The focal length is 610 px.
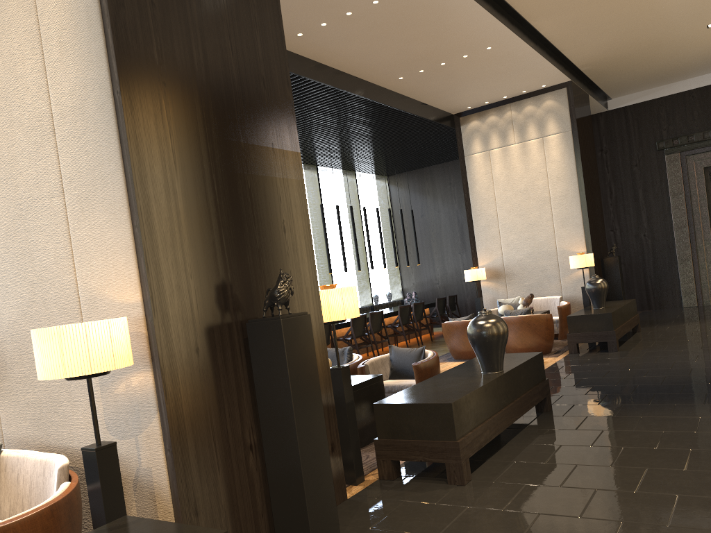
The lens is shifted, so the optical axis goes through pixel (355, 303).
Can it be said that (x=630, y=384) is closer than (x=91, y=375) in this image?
No

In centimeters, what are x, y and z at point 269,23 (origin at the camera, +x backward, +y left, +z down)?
(-364, 51, -165)

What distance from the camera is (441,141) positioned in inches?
486

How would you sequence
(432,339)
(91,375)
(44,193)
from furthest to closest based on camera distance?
1. (432,339)
2. (44,193)
3. (91,375)

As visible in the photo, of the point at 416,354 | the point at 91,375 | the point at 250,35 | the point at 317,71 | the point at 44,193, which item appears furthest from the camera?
the point at 317,71

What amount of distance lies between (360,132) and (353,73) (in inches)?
89.5

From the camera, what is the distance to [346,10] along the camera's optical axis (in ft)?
21.1

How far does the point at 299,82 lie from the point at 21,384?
17.9 ft

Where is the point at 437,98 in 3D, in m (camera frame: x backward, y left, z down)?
(-10.14, -1.36, -3.37)

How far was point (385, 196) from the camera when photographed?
15.5 metres

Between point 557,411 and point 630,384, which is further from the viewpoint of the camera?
point 630,384

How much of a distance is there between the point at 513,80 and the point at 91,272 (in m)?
8.36

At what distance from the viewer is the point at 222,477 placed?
118 inches

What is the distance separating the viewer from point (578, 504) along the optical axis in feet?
10.7

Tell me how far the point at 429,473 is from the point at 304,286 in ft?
5.04

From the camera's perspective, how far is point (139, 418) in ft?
9.56

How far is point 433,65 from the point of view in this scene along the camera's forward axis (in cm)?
850

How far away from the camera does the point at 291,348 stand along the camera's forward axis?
10.1 ft

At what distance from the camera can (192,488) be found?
284cm

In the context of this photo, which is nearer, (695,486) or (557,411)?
(695,486)

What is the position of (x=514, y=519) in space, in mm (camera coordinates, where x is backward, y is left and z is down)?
(-3190, -827, 1124)

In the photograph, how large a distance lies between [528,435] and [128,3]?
12.6 feet

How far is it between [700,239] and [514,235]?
4.04m
